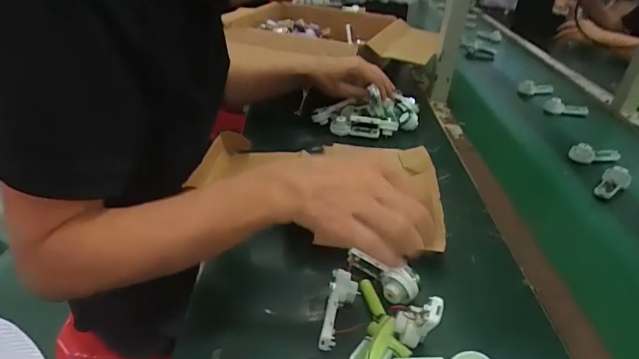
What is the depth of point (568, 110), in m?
1.016
